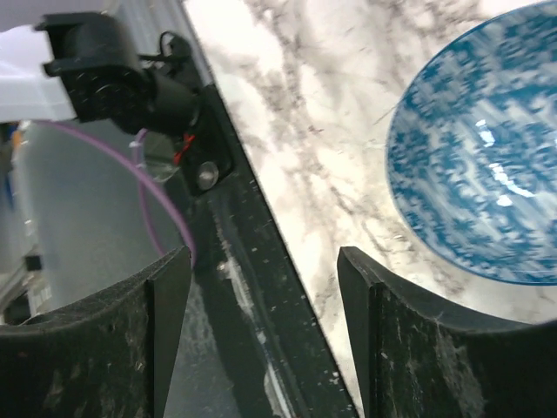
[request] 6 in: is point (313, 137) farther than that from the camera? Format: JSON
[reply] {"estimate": true}
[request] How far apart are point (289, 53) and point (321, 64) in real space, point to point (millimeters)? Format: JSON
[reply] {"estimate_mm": 41}
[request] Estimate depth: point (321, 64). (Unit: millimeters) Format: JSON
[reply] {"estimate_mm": 306}
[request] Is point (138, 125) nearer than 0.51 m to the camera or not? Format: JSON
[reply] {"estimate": true}
